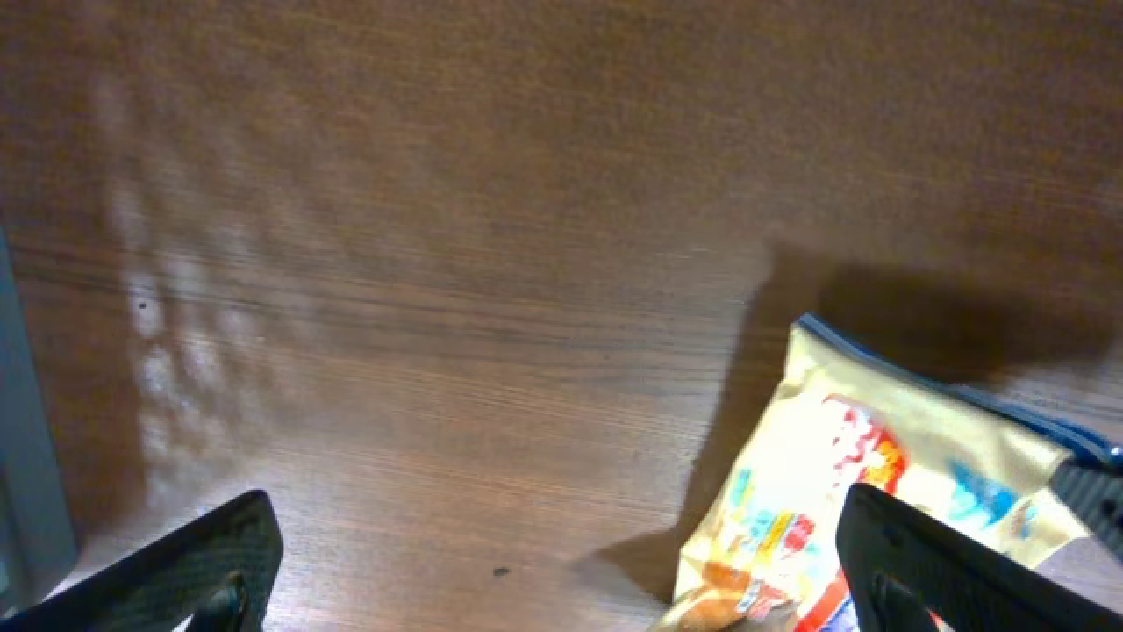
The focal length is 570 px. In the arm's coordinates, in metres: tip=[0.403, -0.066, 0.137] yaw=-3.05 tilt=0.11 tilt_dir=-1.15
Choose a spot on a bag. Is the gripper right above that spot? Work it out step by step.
Bag: at (864, 423)
Going straight down, the gripper lands at: (574, 278)
Gap right in the picture ≈ 0.108 m
Gap up in the picture ≈ -0.043 m
Picture right, in the arm's axes = (cos(yaw), sin(yaw)) = (cos(-3.05), sin(-3.05)) = (-0.996, -0.091)
Picture up, in the arm's axes = (-sin(yaw), cos(yaw)) = (0.091, -0.996)
Move = gap right × picture right + gap up × picture up = 0.108 × (-0.996, -0.091) + (-0.043) × (0.091, -0.996) = (-0.111, 0.033) m
Goal = tip + move = (0.403, -0.066) + (-0.111, 0.033) = (0.292, -0.033) m
Distance to move = √((-0.111)² + 0.033²) = 0.116 m
Lined up (within 0.02 m)? 0.116 ≥ 0.02, so no
